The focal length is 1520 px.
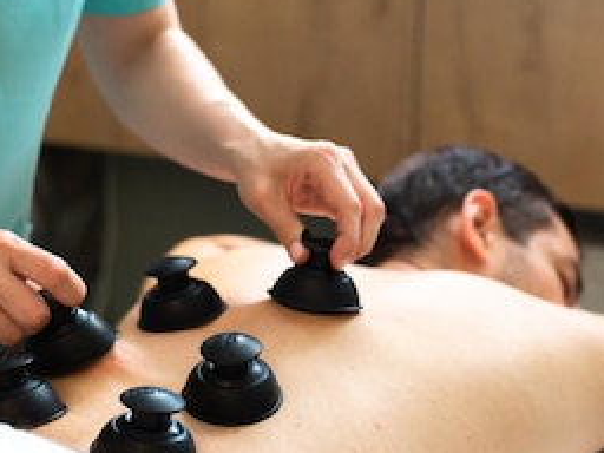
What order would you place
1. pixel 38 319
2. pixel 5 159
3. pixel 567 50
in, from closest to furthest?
pixel 38 319, pixel 5 159, pixel 567 50

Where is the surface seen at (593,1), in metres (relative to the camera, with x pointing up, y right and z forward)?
(0.33, 0.43, 2.29)

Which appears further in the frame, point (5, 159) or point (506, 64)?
point (506, 64)

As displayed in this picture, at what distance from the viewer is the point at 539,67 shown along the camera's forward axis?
2355 millimetres

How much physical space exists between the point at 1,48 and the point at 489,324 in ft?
1.69

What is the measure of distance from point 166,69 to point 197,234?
56.1 inches

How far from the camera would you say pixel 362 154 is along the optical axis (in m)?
2.53

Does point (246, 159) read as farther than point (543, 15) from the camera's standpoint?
No

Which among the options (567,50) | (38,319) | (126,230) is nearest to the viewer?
(38,319)

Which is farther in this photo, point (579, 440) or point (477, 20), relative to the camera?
point (477, 20)

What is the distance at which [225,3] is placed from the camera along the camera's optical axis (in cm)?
256

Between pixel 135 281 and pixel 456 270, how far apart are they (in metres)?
1.48

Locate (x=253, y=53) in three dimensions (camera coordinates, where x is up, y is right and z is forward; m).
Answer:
(0.29, -0.08, 2.56)

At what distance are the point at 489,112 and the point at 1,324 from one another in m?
1.42

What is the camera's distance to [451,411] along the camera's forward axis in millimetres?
1328

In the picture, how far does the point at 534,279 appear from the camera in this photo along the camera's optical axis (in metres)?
1.72

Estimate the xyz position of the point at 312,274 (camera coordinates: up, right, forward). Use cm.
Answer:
(-4, 1, 137)

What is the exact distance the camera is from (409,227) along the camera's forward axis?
1705 millimetres

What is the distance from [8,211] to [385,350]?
0.37 m

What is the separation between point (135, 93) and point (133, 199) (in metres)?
1.45

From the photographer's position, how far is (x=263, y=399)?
1.21m

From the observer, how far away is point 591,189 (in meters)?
2.36

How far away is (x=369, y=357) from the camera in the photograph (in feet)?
4.36
